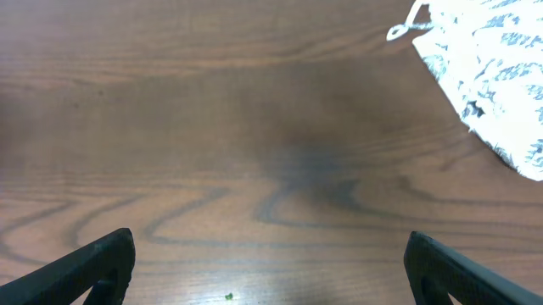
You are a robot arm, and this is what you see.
which one closer to camera, point <204, 285> or point <380, 101>?
point <204, 285>

which one closer to camera, point <322, 177> or point <207, 86>?
point <322, 177>

What is the true 3D distance from point <407, 241> to point <84, 235>, in inches? No need to be exact. Just the number.
15

From where this photo was taken, how far away is point <407, 241>, in inches? No need to be exact. Just the number.
12

Please compute the straight-line distance between point <204, 285> and point <207, 86>. Use inches. No need to be exact. Just the number.
10

